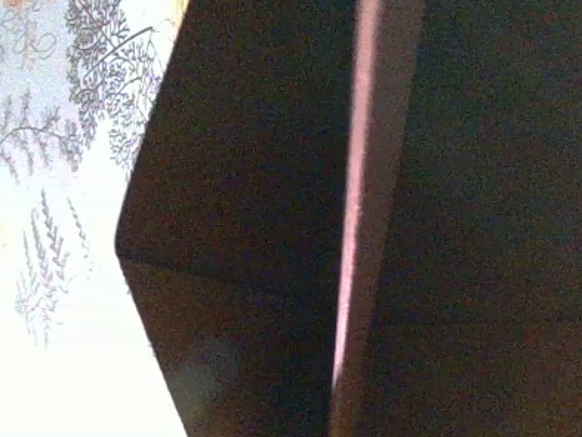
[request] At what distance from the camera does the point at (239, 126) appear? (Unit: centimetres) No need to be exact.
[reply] 9 centimeters
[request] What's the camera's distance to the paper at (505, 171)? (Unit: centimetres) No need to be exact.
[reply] 8 centimeters
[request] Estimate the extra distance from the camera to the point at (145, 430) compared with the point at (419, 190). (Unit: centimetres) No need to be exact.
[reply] 10 centimeters
